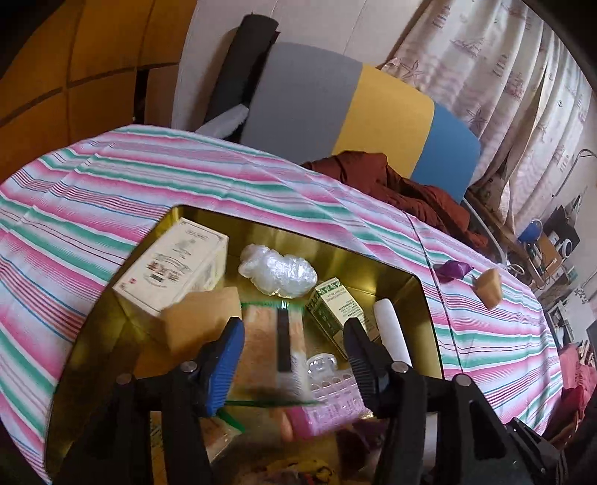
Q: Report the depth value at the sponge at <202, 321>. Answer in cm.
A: 12.1 cm.
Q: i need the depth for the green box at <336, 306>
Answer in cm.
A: 19.8 cm.
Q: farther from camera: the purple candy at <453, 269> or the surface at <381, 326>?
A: The purple candy at <453, 269>.
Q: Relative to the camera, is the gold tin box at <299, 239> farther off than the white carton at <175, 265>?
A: Yes.
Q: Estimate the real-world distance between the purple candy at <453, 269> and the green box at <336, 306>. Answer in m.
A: 0.265 m.
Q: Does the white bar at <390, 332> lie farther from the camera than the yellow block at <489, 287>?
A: No.
